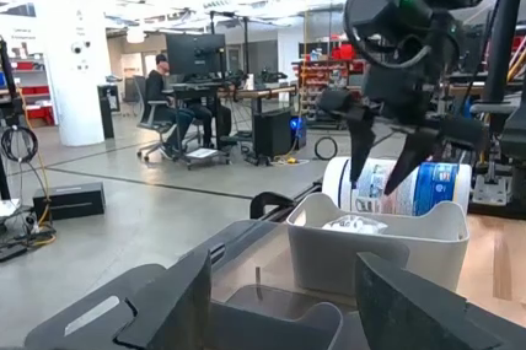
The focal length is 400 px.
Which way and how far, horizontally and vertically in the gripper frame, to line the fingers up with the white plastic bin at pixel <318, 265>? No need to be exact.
Right: 6 centimetres and down: 13 centimetres.
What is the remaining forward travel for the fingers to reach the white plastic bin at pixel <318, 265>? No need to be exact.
23 centimetres.
